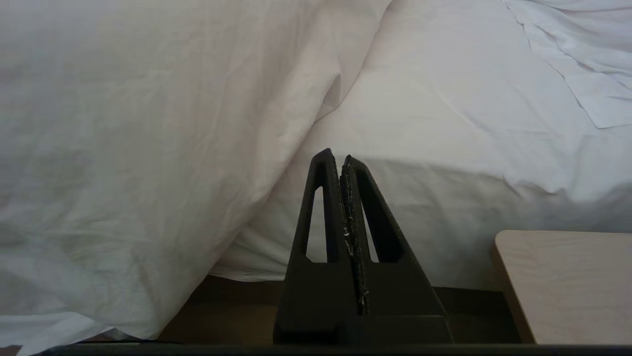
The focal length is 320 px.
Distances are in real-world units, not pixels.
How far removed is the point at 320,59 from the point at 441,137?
0.153 meters

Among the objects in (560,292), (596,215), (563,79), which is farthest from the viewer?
(563,79)

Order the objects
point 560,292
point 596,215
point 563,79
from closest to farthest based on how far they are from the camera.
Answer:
point 560,292, point 596,215, point 563,79

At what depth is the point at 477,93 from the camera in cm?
38.7

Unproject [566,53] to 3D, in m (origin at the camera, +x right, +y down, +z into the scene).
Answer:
(0.338, -0.172, 0.434)

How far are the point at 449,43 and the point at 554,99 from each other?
0.547 feet

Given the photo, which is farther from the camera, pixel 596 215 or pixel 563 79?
pixel 563 79

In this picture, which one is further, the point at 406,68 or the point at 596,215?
the point at 406,68

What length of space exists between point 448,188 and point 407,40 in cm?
25.4

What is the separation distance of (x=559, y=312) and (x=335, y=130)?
0.261m

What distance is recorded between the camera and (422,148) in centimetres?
33.9

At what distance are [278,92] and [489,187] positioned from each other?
0.791ft

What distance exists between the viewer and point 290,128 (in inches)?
11.98

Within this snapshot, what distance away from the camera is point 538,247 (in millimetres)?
312

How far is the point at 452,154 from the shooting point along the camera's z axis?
1.114 ft

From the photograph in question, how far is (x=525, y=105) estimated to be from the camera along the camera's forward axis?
36.8cm

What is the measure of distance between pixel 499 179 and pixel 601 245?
0.359 ft

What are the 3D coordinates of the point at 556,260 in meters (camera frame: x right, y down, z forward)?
(0.224, 0.076, 0.300)

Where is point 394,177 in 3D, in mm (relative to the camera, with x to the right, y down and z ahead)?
(82, -2, 345)

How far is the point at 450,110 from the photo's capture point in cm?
36.7

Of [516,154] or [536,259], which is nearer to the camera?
[536,259]

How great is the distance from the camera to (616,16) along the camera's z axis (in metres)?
0.409

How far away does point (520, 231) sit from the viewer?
0.327 meters
